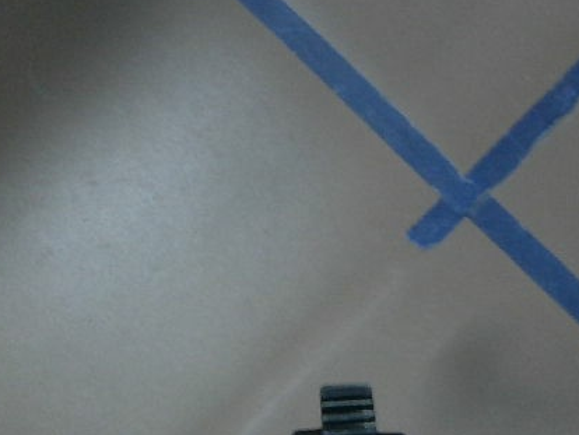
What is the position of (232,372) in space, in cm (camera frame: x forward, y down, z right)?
(22.0, 5.3, -1.9)

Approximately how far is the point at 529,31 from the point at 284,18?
7.7cm

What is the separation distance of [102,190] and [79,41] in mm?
52

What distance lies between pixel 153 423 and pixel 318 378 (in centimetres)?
6.1

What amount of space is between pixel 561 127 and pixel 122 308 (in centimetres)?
15.5

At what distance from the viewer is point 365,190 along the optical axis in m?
0.21

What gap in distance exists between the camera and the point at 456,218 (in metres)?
0.21

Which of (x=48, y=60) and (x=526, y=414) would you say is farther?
(x=48, y=60)

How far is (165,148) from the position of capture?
0.726 feet

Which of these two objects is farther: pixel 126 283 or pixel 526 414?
pixel 126 283

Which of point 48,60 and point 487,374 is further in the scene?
point 48,60

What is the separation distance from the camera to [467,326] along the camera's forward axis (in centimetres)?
20.6

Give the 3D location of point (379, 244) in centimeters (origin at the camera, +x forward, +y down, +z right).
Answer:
(21.0, 0.9, 2.9)

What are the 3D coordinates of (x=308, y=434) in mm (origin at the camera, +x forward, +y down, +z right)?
(154, 52, 5)

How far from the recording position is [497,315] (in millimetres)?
204

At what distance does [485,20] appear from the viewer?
203 millimetres

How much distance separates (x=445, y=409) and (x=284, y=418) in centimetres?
5.3

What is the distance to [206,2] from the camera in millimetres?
217

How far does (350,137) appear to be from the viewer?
0.21m

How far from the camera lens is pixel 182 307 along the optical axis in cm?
22.2

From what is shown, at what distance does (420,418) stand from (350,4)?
0.14 meters
